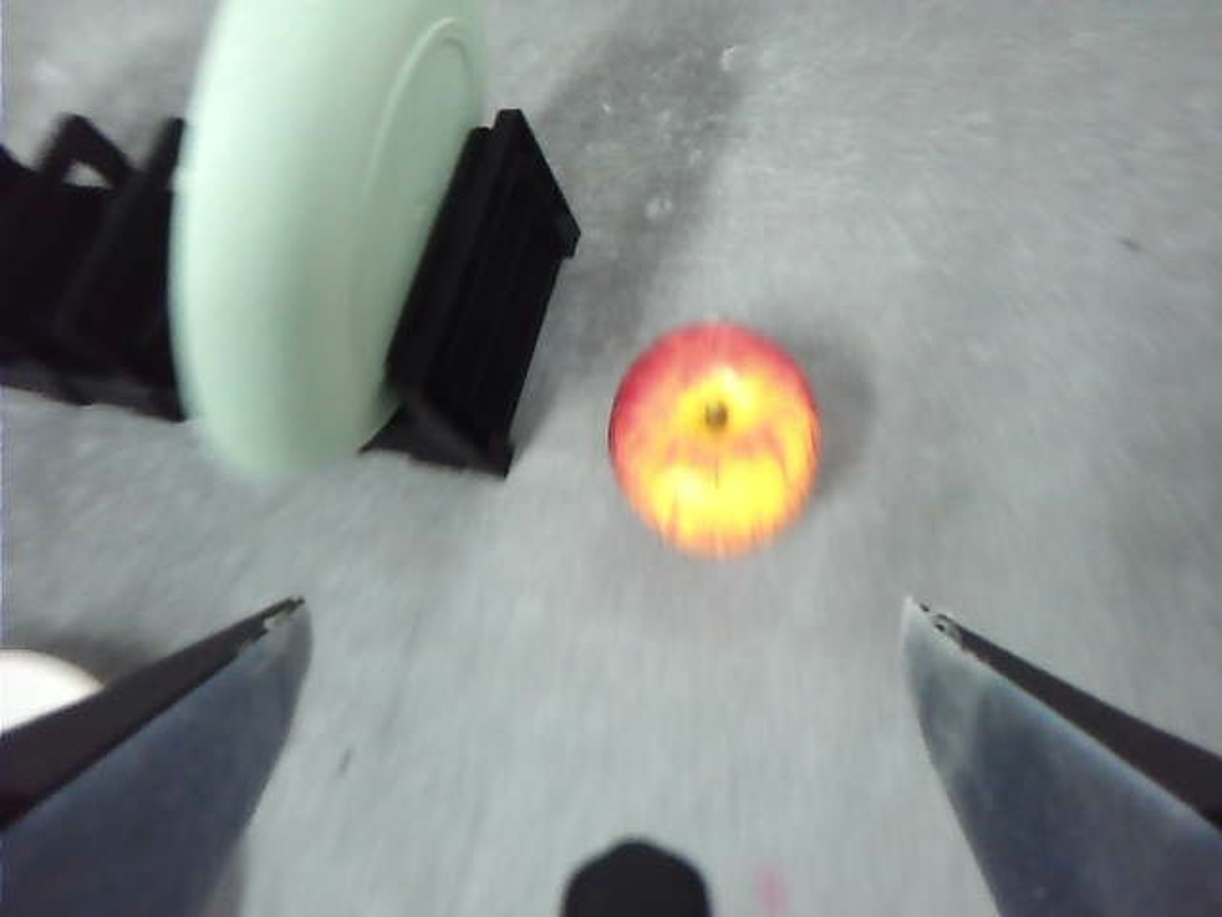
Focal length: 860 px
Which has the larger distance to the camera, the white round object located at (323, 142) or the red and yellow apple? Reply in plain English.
That's the red and yellow apple.
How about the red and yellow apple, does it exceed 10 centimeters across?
No
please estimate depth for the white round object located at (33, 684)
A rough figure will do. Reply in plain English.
The white round object located at (33, 684) sits about 34 centimeters away.
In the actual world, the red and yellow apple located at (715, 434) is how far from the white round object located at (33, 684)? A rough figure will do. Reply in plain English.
Just about 29 centimeters.
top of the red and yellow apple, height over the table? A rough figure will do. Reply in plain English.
Its top is 6 centimeters up.
